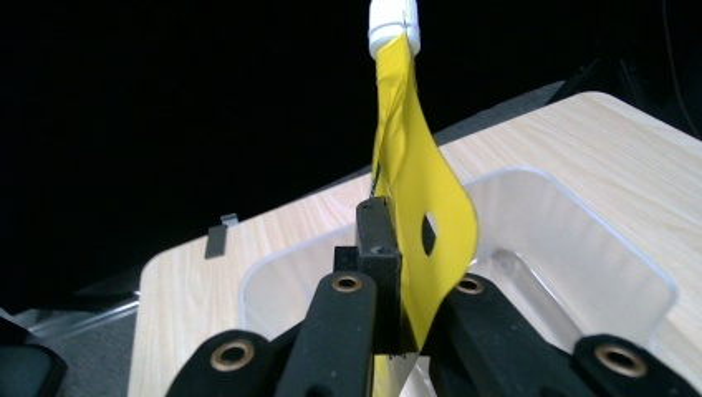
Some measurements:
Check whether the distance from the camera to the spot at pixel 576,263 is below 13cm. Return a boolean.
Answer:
False
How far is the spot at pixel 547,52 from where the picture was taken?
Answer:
Around 104.9cm.
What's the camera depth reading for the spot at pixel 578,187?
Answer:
Around 36.1cm.
